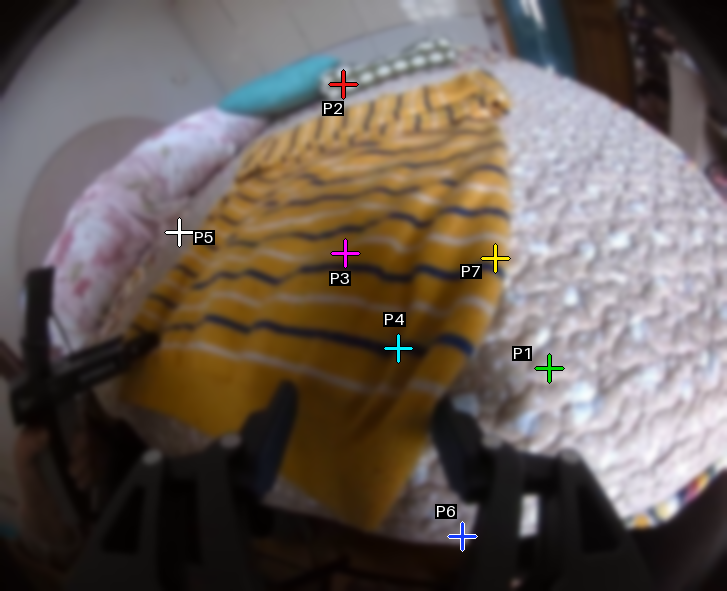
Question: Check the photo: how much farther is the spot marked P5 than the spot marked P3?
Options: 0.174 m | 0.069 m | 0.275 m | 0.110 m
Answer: 0.275 m

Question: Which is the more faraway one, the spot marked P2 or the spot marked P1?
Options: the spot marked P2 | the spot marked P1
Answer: the spot marked P2

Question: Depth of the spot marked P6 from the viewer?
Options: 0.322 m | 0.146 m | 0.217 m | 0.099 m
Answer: 0.099 m

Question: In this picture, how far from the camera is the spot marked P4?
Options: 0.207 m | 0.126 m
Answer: 0.126 m

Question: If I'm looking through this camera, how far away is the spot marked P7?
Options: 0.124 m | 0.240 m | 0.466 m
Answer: 0.124 m

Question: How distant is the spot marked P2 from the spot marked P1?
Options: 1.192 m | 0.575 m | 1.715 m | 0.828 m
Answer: 0.828 m

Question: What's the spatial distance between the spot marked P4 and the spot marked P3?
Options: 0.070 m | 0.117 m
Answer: 0.070 m

